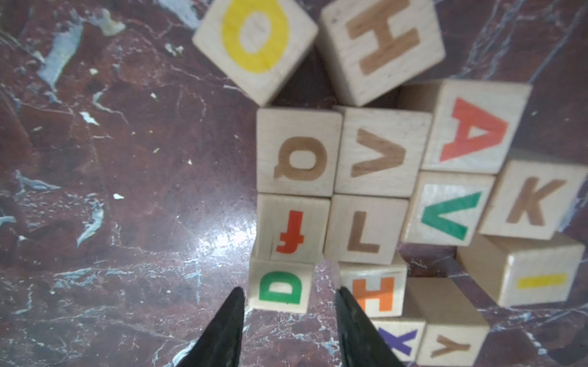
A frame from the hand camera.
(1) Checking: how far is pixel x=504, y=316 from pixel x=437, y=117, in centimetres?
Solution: 15.8 cm
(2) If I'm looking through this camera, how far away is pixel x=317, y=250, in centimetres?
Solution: 9.0 cm
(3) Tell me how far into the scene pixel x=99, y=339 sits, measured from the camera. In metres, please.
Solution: 0.159 m
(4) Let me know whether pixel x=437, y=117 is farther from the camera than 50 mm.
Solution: yes
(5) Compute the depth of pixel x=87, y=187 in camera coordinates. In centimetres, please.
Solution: 11.7 cm
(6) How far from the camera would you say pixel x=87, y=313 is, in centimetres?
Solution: 15.0 cm
